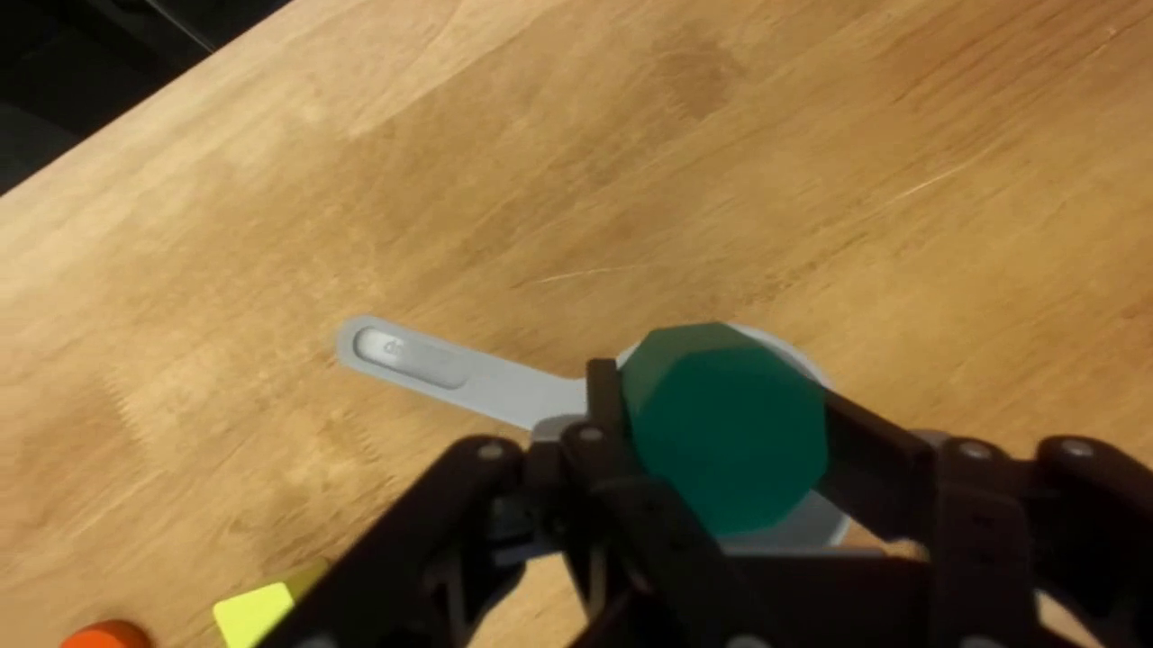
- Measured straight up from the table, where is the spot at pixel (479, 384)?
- 5.6 cm.
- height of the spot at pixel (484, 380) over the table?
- 5.6 cm.
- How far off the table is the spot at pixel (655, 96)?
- 0.0 cm.
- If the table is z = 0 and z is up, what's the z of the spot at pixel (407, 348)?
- 5.5 cm.
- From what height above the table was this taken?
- 26.6 cm.
